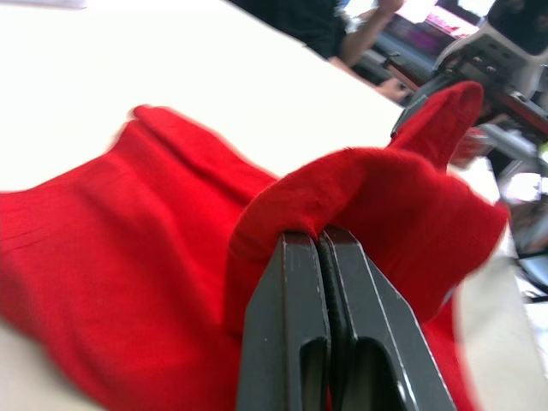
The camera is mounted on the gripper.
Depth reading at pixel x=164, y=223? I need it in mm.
168 mm
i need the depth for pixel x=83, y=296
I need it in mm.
131 mm
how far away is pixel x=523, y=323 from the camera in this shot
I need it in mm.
247 mm
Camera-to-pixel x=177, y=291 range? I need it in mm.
145 mm
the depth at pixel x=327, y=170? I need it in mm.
88 mm
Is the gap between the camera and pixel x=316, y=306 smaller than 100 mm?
Yes
